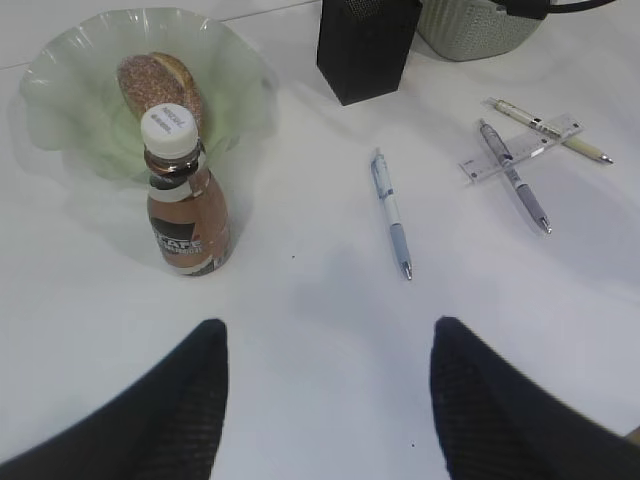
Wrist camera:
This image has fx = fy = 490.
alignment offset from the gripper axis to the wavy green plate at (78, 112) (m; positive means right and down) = -0.24, 0.00
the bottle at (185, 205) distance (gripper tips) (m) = 0.24
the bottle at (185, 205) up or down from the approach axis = down
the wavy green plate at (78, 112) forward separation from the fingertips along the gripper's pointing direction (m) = 0.38
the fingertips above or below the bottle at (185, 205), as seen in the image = below
